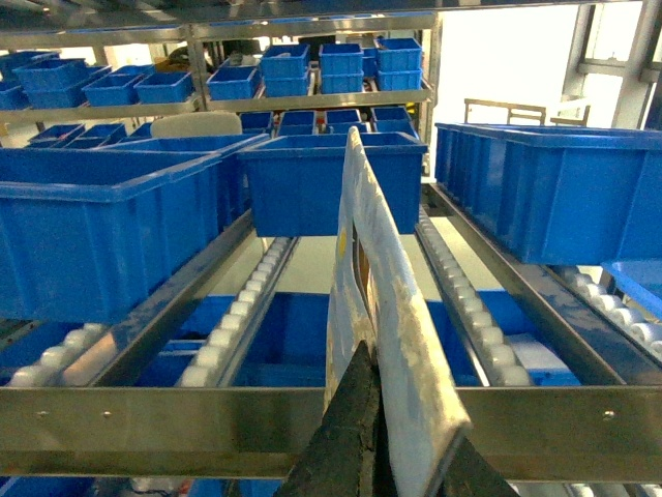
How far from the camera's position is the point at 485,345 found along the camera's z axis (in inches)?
16.97

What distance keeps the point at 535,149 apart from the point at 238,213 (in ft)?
1.711

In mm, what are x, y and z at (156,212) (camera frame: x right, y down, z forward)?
(-227, -56, 504)

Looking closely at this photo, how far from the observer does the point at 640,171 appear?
0.472m

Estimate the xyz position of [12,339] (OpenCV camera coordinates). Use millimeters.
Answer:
(-434, 105, 539)

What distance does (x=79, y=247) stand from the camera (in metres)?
0.436

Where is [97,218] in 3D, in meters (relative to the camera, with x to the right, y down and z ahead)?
(-0.253, -0.041, 0.425)

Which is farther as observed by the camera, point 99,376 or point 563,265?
point 563,265

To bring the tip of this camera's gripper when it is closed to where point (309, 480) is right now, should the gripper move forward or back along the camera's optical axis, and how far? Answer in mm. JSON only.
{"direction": "back", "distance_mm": 41}

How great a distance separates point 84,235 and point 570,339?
0.504 metres

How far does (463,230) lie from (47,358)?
26.76 inches

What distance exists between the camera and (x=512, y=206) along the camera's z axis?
60.4 centimetres

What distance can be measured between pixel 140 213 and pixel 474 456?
1.579ft

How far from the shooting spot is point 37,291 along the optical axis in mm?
459

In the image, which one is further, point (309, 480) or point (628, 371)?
point (628, 371)

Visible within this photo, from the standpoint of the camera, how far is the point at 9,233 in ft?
1.429

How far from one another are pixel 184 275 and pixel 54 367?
7.80 inches

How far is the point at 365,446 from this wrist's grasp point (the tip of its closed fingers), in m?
0.036

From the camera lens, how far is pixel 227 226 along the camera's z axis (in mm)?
750

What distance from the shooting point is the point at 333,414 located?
0.234ft

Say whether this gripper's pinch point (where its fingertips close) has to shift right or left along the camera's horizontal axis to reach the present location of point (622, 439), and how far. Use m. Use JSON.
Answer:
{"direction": "right", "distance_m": 0.198}

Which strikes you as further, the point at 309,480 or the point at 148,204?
the point at 148,204

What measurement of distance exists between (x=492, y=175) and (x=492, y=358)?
37.8cm

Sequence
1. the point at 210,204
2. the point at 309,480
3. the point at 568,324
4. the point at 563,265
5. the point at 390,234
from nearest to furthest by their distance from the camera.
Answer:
the point at 309,480, the point at 390,234, the point at 568,324, the point at 563,265, the point at 210,204

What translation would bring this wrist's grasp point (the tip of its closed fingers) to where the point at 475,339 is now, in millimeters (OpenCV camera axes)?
(138, 66, 356)

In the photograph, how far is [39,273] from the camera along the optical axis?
45.2 centimetres

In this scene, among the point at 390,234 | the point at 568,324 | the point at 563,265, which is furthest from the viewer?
the point at 563,265
